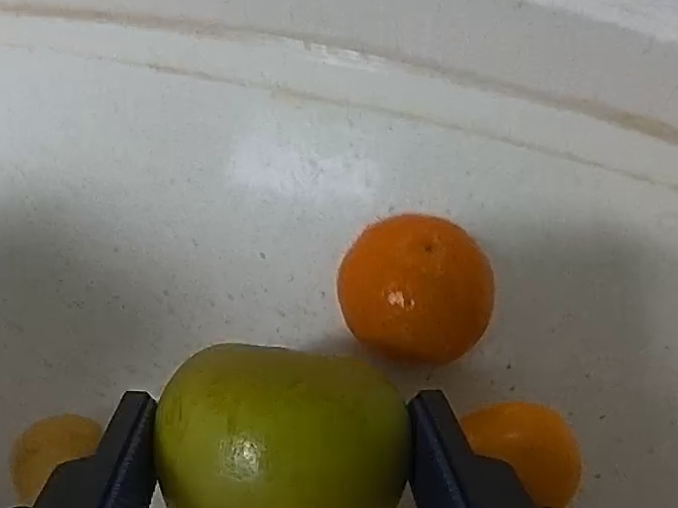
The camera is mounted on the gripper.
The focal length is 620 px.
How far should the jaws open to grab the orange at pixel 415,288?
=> 4.0 cm, roughly.
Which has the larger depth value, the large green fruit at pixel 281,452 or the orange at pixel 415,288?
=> The orange is more distant.
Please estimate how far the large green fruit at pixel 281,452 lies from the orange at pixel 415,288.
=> Somewhere around 6.3 cm.
